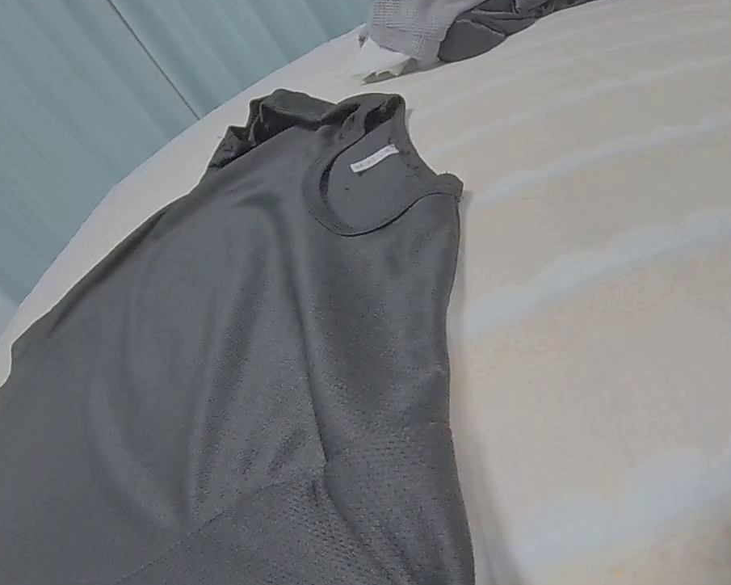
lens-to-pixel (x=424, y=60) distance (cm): 40
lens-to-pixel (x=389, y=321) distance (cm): 16
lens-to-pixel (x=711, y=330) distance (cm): 9
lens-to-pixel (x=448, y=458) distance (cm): 10
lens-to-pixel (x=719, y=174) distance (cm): 14
